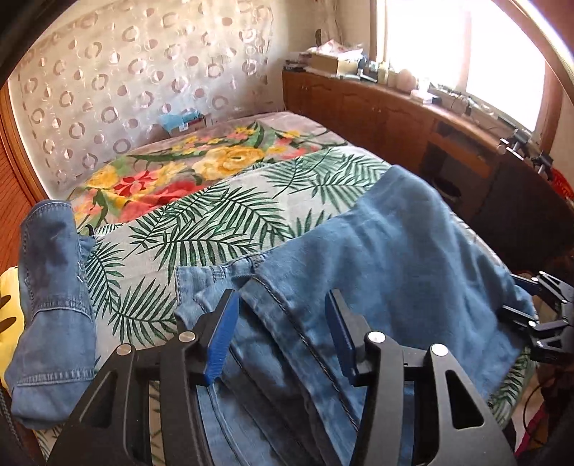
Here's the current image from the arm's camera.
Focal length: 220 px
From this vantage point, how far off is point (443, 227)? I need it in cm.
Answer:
The camera is 16.1 centimeters from point (443, 227).
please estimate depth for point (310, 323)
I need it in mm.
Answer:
Approximately 119 millimeters.
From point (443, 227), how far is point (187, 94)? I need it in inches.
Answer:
Approximately 75.4 inches.
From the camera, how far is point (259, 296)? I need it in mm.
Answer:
It's roughly 128 millimeters from the lens.
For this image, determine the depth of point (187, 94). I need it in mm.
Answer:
Approximately 1387 millimeters.
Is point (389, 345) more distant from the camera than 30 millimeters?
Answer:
yes
